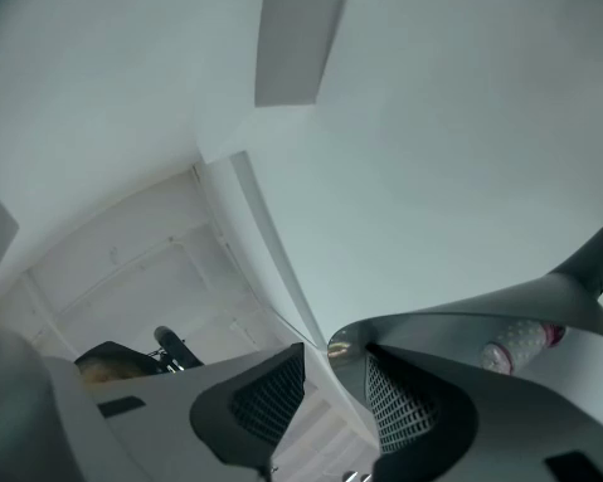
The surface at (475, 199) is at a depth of 7.5 inches.
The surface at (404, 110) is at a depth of 8.5 inches.
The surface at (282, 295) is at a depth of 41.9 inches.
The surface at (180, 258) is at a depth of 57.4 inches.
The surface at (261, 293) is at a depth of 65.7 inches.
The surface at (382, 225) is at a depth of 13.9 inches.
